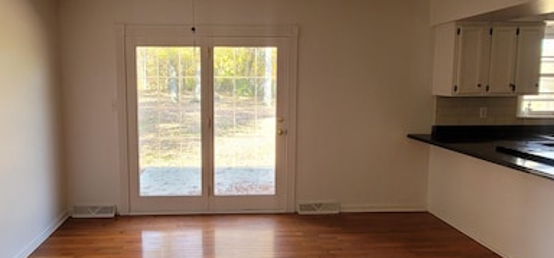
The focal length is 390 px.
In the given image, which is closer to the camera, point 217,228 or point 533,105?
point 217,228

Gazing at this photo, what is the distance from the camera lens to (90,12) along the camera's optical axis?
3.77 m

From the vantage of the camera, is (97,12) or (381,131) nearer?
(97,12)

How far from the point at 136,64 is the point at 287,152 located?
1865 mm

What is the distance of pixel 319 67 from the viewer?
4.28 m

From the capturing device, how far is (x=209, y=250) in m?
3.33

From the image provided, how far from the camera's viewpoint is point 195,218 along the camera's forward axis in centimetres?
411

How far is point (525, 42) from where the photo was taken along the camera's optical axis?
4.18 meters

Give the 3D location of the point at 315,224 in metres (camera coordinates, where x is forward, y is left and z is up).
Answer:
(4.10, -0.36, -0.97)

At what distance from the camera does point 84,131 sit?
3.92m

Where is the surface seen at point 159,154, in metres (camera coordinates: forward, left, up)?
(4.10, 1.28, -0.28)

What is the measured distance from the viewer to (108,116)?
155 inches

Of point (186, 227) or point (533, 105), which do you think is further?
point (533, 105)

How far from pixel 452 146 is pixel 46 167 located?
3.79 meters

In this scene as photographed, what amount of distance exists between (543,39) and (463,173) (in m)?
1.57

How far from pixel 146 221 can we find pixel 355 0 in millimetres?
3192

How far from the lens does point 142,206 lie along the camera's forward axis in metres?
4.14

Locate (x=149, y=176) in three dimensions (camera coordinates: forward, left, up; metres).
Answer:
(4.12, 1.40, -0.52)

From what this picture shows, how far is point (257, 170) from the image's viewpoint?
4319 mm

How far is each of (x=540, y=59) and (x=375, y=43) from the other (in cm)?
155

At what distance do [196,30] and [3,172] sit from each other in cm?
221
